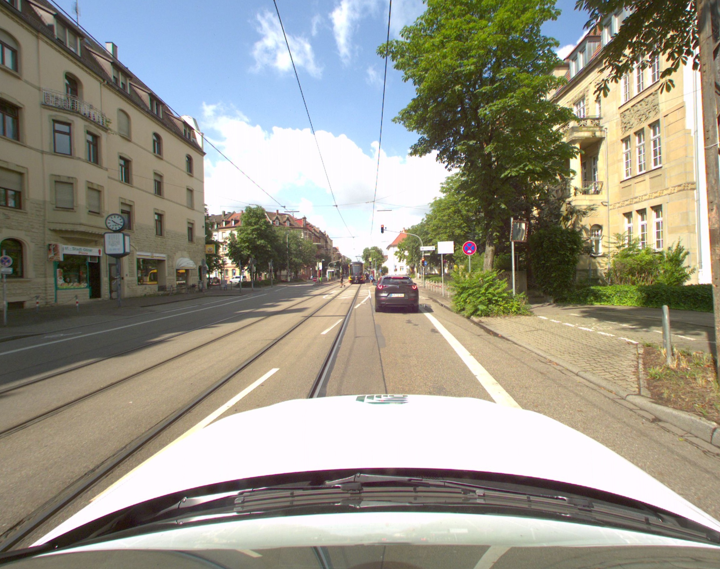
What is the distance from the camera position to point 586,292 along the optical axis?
12.8m

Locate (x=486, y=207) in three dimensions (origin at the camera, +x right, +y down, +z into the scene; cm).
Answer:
(475, -283, 1162)

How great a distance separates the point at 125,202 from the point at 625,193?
108ft

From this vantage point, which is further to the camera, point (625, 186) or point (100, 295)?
point (100, 295)

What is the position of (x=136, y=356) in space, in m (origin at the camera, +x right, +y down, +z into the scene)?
(-4.51, 1.42, 6.77)

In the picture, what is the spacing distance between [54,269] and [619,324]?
1047 inches

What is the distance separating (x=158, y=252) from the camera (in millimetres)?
28479

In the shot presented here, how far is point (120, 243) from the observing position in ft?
59.1

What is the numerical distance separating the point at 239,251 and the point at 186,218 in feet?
72.8

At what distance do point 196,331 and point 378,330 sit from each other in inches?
213

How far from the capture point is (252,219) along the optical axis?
52.5 m

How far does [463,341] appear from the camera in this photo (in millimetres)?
7157

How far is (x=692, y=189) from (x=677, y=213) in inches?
43.2

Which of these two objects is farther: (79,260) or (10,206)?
(79,260)

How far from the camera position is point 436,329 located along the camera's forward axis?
8.91 meters

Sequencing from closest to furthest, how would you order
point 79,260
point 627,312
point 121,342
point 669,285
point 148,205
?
point 121,342 → point 627,312 → point 669,285 → point 79,260 → point 148,205

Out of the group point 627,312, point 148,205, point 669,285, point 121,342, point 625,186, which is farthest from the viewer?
point 148,205

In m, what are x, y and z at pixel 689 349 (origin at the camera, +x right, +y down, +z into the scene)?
(5.85, 1.14, 5.36)

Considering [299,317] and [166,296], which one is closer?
[299,317]

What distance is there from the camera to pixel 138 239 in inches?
1025

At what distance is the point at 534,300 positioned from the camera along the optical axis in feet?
48.3

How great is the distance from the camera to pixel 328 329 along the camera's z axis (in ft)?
29.2

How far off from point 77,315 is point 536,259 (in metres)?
20.9
